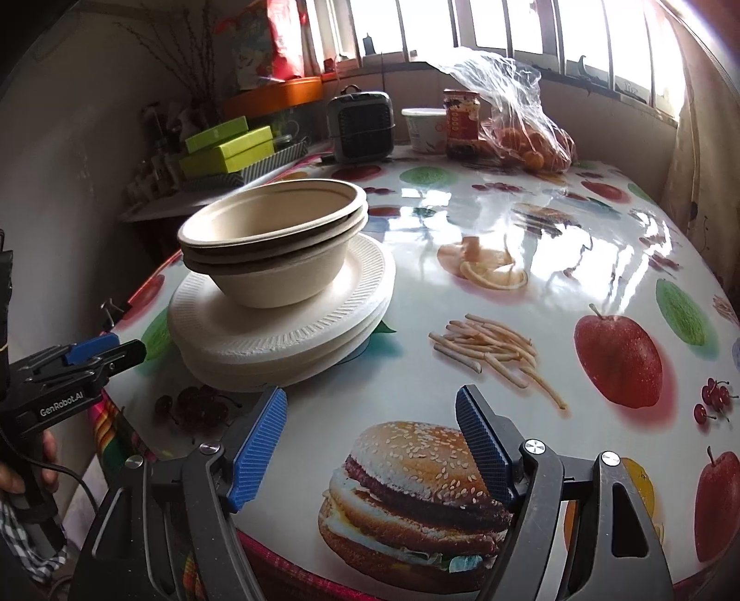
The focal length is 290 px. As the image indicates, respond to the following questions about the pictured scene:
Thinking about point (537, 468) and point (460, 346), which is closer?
point (537, 468)

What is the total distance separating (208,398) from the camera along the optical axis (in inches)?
6.21

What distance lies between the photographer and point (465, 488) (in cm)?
10.6

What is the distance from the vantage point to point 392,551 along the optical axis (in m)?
0.09

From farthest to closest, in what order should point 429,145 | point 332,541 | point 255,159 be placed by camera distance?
point 255,159
point 429,145
point 332,541

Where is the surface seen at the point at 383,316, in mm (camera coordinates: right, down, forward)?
(10, 2, 190)

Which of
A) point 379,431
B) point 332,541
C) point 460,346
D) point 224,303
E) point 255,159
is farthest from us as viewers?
point 255,159

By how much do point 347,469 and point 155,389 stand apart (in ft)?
0.53

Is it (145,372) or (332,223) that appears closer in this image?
(332,223)

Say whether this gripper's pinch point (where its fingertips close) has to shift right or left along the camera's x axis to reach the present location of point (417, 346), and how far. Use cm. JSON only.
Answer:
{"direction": "right", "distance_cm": 2.8}

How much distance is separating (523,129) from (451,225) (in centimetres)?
31.6

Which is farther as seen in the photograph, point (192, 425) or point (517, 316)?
point (517, 316)

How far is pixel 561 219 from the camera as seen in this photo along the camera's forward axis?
262 mm

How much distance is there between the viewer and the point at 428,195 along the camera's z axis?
32.5 centimetres

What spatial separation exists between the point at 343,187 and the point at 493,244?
141 millimetres

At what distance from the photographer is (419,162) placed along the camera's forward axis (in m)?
0.44

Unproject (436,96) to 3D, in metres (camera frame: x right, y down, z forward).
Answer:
(0.178, -0.576, 0.576)

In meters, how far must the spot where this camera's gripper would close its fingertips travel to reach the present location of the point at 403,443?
0.03

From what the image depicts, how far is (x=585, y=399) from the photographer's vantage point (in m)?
0.12

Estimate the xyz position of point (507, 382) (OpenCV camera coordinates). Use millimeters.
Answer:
(77, 38, 142)

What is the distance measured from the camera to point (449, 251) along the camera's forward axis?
23.4 centimetres

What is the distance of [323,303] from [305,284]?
22 mm

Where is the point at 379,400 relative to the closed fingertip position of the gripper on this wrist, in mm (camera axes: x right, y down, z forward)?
(4, 10, 18)

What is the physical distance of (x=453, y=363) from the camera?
6.17 inches

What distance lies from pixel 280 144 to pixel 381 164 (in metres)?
0.33

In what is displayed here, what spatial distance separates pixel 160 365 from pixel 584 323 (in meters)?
0.33

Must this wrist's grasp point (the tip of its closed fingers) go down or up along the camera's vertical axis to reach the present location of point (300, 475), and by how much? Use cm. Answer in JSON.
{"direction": "down", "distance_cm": 4.3}
